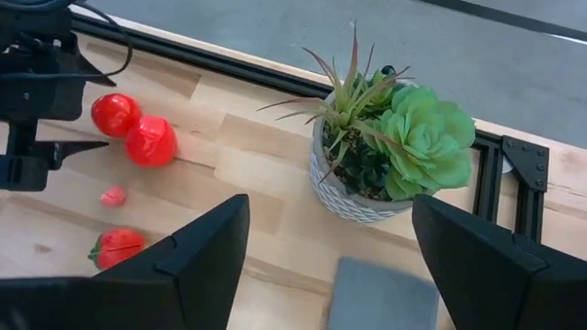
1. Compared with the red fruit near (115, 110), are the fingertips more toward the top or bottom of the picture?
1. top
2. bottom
2
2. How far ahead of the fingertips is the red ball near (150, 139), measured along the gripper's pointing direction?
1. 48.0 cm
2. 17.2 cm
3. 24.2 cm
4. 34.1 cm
3
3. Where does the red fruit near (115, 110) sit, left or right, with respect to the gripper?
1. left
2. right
1
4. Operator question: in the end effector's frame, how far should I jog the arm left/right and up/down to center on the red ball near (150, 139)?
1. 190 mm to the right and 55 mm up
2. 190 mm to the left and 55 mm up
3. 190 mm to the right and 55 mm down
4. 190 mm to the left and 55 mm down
4
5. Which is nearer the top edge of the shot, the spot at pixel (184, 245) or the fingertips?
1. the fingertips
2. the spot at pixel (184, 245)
1
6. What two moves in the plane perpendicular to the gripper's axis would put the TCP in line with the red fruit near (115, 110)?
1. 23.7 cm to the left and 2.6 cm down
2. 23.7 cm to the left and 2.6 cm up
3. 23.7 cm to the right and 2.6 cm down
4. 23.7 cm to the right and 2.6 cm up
1
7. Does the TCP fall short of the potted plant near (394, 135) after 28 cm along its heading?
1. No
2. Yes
1
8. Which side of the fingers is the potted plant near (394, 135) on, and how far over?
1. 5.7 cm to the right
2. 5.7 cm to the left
1
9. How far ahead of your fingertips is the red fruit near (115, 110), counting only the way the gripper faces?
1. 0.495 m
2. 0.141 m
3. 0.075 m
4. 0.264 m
4
